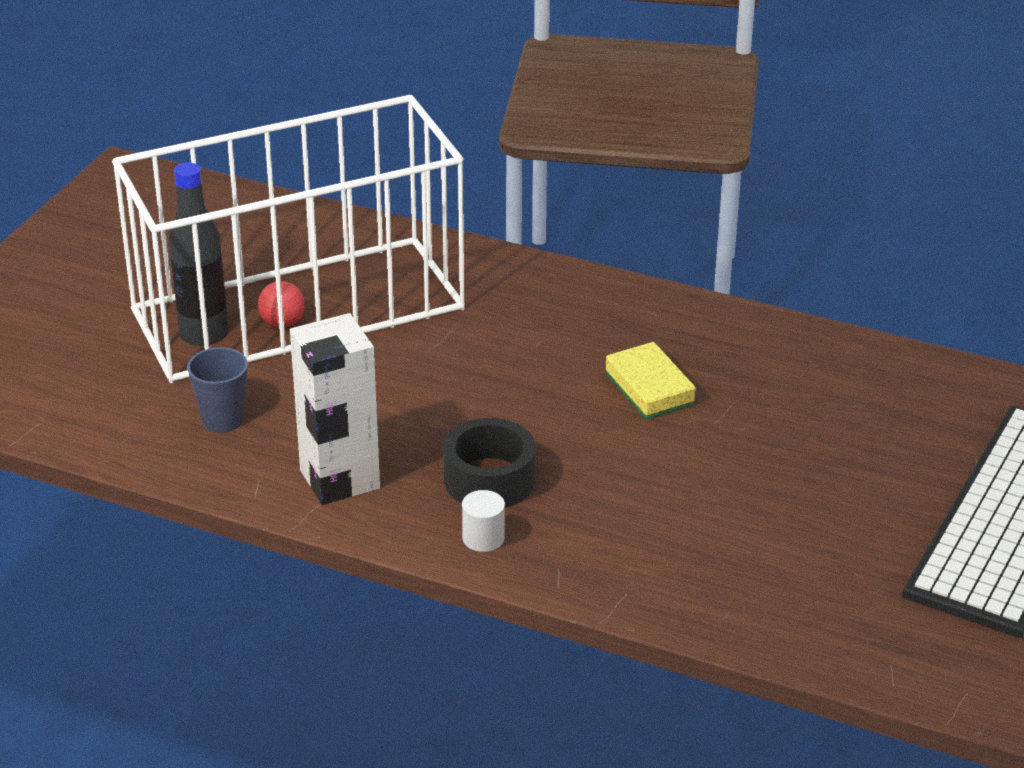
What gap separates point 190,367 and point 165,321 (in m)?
0.081

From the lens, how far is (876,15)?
5090 mm

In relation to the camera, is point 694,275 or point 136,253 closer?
point 136,253

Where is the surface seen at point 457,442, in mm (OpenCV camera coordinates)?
(-60, 65, 2369)

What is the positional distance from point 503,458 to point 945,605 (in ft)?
1.709

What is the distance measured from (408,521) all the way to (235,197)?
52.0 centimetres

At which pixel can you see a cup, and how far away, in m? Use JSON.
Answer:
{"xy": [219, 387], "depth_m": 2.399}

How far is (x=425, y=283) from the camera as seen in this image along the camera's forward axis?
8.525 feet

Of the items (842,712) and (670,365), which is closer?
(842,712)

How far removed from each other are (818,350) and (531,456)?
1.441 feet

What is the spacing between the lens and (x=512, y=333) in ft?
8.551

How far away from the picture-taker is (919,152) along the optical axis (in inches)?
180.72

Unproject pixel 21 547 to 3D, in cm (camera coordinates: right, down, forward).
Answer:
(-81.9, 27.3, 356.9)

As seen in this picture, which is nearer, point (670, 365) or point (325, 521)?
point (325, 521)

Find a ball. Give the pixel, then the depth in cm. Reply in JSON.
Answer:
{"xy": [289, 304], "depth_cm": 257.9}

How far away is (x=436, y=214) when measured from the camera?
4.389 m

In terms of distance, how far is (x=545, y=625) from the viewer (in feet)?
7.295

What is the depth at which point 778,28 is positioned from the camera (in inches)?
198.30

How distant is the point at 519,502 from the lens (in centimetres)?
235.4
